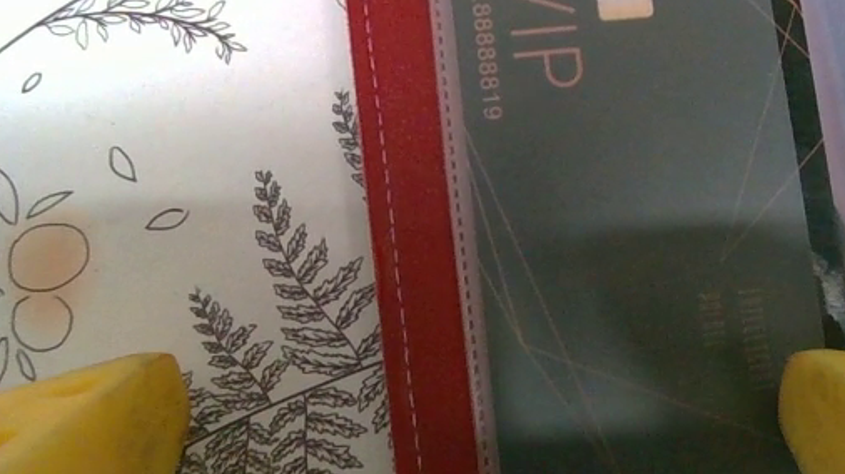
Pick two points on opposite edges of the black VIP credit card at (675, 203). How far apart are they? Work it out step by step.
True span ≈ 5.5 cm
Edges: (467, 227), (829, 186)
Span in pixels = √((829 - 467)² + (227 - 186)²) = 364 px
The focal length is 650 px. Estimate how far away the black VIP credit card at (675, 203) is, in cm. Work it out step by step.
Depth = focal length × true span / span in pixels = 650 × 5.5 / 364 = 9.8 cm
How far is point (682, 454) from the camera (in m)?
0.091
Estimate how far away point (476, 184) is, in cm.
9.6
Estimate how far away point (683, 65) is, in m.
0.099
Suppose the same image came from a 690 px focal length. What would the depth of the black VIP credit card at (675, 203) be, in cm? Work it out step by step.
Depth = focal length × true span / span in pixels = 690 × 5.5 / 364 = 10.4 cm
